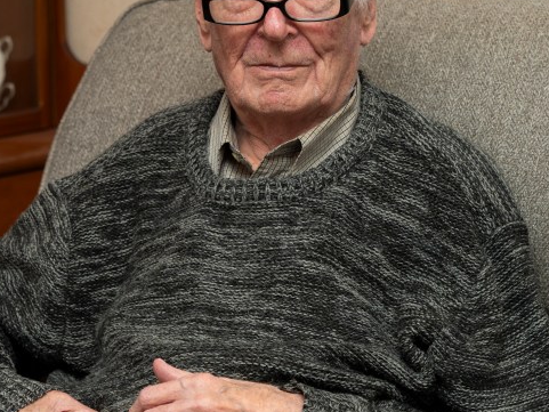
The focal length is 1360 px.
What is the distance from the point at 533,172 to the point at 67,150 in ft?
2.20

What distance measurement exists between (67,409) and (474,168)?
52 cm

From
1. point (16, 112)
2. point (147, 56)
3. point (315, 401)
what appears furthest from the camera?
point (16, 112)

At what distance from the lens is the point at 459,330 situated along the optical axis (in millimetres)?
1456

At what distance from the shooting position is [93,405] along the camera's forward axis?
156 cm

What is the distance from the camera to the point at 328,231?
4.94 ft

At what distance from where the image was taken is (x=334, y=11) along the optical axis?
1571 mm

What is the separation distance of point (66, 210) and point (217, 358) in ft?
1.08

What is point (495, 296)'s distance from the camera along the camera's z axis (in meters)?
1.46

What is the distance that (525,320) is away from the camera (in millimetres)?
1462

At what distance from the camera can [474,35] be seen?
1.67 metres

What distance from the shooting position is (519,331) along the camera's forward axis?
1.46m

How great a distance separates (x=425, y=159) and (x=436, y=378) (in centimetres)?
25

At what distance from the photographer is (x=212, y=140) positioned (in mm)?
1661

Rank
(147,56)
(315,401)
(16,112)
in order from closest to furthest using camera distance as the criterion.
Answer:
(315,401) → (147,56) → (16,112)

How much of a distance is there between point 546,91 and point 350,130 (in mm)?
229

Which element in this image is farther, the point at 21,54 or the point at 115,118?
the point at 21,54

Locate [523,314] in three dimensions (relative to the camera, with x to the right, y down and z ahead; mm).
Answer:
(262, 115, 1463)

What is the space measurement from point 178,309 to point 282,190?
178 millimetres

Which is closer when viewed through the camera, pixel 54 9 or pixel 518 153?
pixel 518 153

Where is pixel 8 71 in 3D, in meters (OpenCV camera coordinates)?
(-0.58, -0.30, 2.95)

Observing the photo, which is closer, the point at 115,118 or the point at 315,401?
the point at 315,401

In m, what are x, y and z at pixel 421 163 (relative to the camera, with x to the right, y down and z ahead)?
(0.16, -0.05, 1.54)
